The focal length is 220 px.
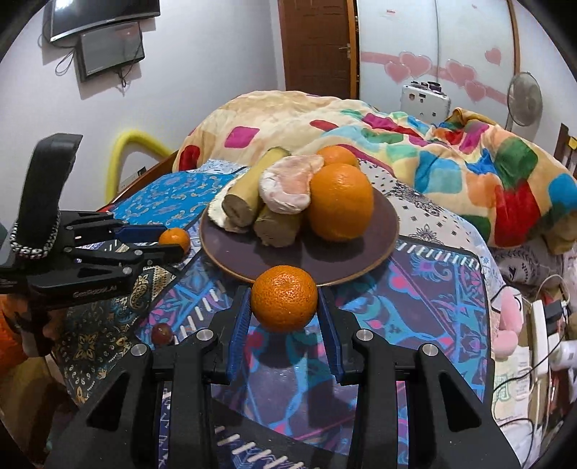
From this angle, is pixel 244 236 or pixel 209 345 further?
pixel 244 236

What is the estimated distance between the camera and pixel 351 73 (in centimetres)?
140.8

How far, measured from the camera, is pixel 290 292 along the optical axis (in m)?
0.107

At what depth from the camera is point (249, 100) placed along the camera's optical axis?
25.79 inches

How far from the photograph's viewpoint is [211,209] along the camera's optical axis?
21.2 cm

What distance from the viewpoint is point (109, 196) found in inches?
37.63

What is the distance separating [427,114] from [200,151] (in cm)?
145.5

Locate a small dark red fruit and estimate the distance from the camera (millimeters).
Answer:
(161, 333), 129 millimeters

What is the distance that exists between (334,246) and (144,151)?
1.391 m

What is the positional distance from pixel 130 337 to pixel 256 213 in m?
0.155

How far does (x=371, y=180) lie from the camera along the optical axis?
1.149ft

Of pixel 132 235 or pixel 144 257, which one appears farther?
pixel 132 235

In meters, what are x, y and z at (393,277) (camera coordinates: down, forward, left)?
(0.032, 0.168, -0.093)

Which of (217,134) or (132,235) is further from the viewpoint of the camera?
(217,134)

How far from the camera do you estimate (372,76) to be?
1.385 metres

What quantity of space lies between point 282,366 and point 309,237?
117 millimetres

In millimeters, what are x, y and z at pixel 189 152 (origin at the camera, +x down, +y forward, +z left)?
(-283, 645, 300)

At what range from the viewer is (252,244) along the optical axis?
7.94 inches
